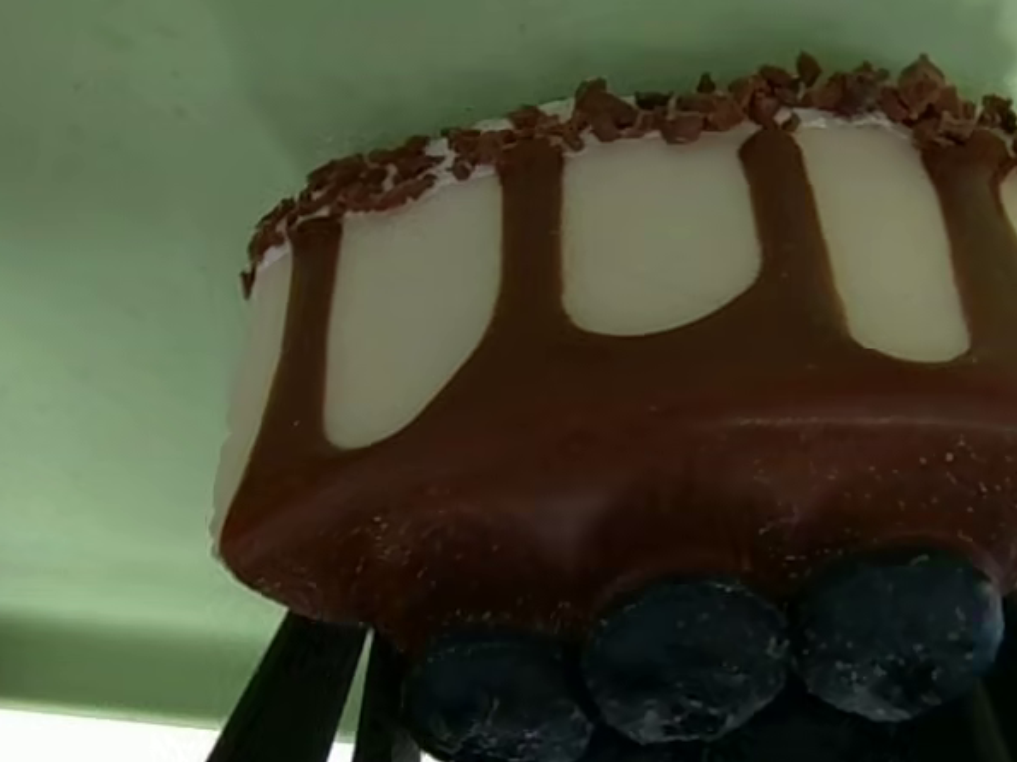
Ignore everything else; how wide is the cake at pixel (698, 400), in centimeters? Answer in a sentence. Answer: In reality, the cake at pixel (698, 400) is 7.1 cm wide.
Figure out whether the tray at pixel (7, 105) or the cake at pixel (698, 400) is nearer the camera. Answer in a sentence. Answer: Of the cake at pixel (698, 400) and the tray at pixel (7, 105), the lower depth value goes to the cake.
